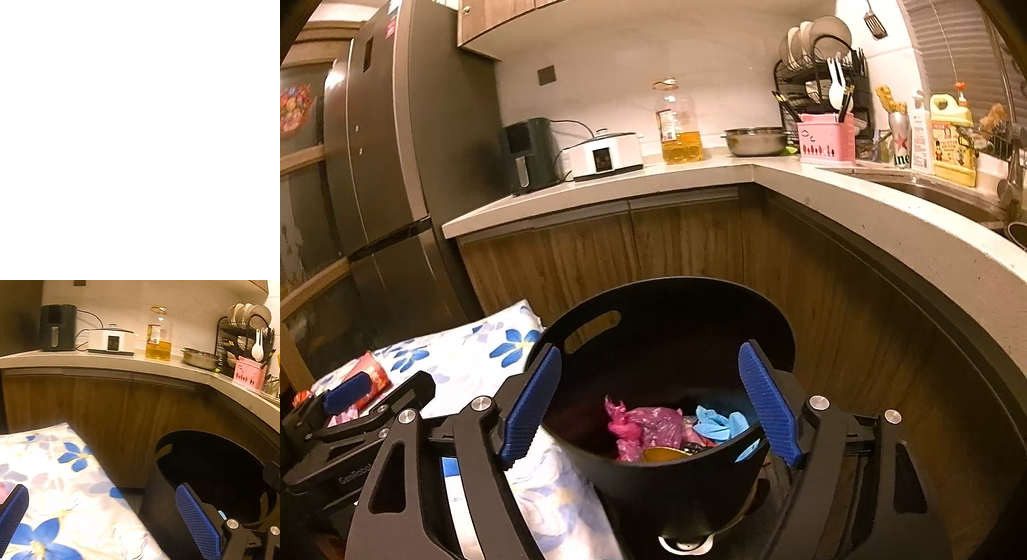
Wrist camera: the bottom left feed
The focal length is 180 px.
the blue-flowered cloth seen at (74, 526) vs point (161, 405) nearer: The blue-flowered cloth seen at (74, 526)
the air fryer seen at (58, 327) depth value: 84.5 cm
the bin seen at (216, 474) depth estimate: 35.8 cm
